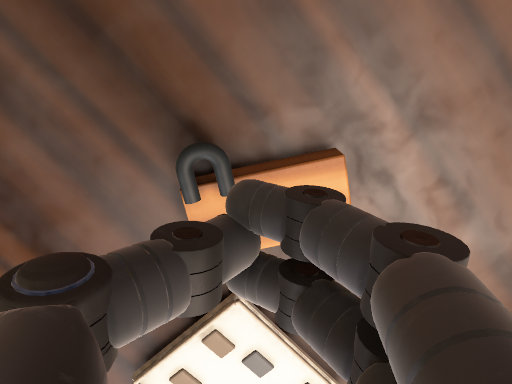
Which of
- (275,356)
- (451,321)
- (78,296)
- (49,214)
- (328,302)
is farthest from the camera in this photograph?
(275,356)

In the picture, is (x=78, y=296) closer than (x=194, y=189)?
Yes

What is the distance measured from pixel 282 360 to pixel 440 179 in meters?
0.206

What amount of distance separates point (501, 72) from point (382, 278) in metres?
0.259

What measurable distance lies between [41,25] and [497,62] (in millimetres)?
321

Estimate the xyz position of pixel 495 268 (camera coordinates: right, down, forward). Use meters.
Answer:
(0.211, 0.067, 0.320)

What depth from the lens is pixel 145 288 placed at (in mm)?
100

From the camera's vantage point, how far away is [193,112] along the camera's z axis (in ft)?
0.875

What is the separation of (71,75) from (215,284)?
210 millimetres

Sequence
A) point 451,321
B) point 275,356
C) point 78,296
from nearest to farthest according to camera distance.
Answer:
point 451,321 < point 78,296 < point 275,356

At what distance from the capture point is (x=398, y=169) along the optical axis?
287mm

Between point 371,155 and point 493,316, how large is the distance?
0.759ft

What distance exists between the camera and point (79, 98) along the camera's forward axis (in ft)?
0.855

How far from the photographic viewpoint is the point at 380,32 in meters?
0.255

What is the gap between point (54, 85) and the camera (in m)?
0.257

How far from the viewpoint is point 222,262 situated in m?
0.124

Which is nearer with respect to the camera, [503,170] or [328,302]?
[328,302]

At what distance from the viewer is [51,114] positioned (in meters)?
0.263

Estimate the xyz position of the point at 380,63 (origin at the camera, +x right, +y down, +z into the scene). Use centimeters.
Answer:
(8.9, -9.2, 26.1)

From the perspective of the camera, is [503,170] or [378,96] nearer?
[378,96]

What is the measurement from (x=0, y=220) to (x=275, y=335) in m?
0.241

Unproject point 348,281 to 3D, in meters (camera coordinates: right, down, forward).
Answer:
(0.026, 0.025, 0.101)

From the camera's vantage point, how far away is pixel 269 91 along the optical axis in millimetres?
264
